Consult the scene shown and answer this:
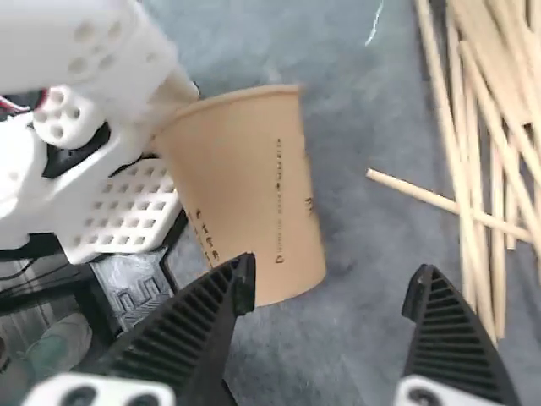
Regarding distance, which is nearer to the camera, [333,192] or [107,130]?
[107,130]

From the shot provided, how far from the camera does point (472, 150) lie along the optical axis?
20.2 centimetres

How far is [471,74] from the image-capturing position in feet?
0.66

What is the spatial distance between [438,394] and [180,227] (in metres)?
0.17

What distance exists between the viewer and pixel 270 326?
0.21 m

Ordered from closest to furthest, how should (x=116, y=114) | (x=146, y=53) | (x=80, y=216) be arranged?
(x=146, y=53), (x=116, y=114), (x=80, y=216)

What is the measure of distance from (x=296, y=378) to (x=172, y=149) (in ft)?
0.46

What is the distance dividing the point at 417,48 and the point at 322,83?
0.06m

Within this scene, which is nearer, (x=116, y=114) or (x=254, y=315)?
(x=116, y=114)

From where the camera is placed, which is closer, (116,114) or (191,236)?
(116,114)

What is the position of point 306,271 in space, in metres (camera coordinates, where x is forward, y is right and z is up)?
(0.166, 0.012, -0.030)

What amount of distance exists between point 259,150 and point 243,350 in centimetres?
12.3

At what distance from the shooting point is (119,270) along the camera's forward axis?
0.22m

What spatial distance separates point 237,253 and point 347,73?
122 millimetres

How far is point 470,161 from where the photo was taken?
0.20 meters

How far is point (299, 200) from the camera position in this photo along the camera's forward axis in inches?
6.40

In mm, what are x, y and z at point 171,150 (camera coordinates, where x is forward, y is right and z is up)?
(160, -45, 22)

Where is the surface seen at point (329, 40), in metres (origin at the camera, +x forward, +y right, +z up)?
(0.216, 0.029, 0.092)

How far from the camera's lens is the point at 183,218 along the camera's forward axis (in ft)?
0.72

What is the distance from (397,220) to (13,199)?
18.2cm

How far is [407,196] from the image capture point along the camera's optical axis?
0.21 m

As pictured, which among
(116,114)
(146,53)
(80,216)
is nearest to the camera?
(146,53)

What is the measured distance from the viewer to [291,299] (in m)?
0.21
